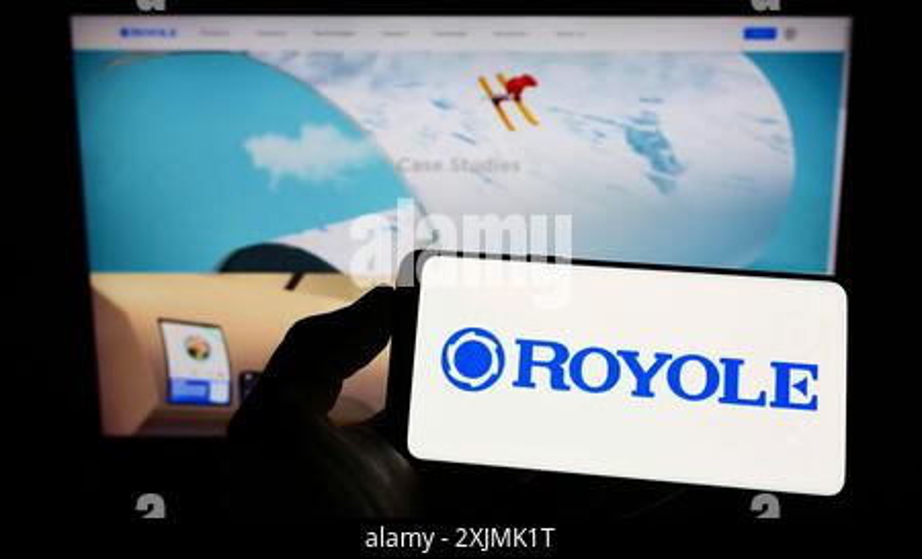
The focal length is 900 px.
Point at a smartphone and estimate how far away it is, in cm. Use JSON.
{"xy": [621, 371], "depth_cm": 33.7}
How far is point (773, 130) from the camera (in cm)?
50.5
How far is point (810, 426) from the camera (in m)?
0.34
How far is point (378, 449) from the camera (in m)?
0.36
